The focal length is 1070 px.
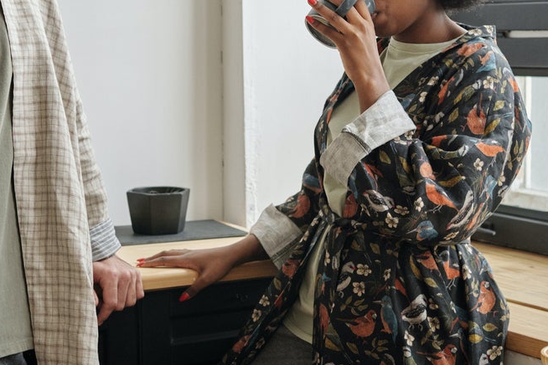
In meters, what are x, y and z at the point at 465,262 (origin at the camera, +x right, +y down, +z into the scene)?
(0.35, 0.15, 1.96)

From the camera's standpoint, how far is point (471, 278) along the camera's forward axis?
1955mm

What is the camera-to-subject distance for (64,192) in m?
1.83

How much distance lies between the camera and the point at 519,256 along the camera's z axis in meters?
2.70

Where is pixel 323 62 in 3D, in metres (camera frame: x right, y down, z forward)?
(0.14, -0.33, 2.89)

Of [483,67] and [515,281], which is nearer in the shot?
[483,67]

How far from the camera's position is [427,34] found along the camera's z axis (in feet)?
6.87

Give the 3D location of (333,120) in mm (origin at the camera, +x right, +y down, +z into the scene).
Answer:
(117, -123, 2098)

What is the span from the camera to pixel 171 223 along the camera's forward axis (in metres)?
2.56

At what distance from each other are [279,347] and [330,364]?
0.22 metres

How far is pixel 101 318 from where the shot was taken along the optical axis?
201 cm

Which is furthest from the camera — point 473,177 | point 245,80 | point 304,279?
point 245,80

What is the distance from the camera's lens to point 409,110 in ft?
6.38

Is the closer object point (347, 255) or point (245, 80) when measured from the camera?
point (347, 255)

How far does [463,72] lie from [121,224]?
111 cm

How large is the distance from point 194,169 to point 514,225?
2.76 ft

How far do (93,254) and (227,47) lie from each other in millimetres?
926

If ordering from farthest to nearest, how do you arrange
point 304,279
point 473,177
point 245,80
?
point 245,80, point 304,279, point 473,177

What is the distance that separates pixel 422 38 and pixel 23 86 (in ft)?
2.57

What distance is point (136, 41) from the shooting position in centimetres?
269

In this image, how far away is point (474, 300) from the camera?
1949mm

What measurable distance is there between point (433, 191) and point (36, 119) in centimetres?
69

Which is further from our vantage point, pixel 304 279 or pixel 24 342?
pixel 304 279
